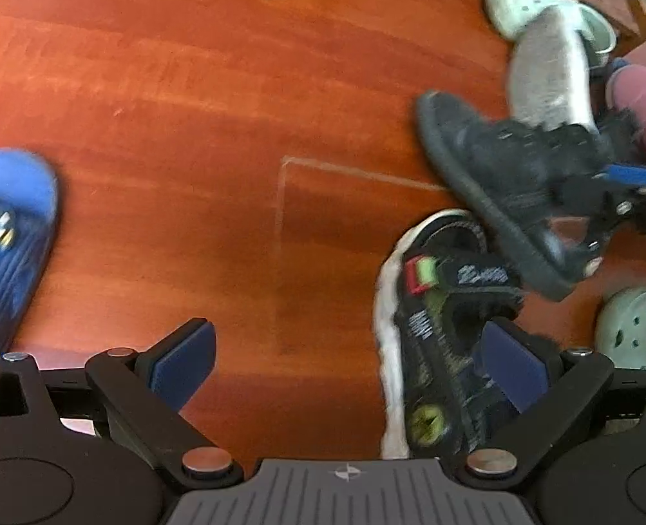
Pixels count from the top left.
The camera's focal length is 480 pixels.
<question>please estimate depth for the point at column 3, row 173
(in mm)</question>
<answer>~217 mm</answer>
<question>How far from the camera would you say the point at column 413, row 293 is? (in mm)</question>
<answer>~269 mm</answer>
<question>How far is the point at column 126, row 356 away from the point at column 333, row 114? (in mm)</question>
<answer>~259 mm</answer>
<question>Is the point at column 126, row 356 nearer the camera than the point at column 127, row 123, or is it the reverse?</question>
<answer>the point at column 126, row 356</answer>
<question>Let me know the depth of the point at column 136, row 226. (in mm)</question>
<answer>~260 mm</answer>
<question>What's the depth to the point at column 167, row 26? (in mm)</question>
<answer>~293 mm</answer>
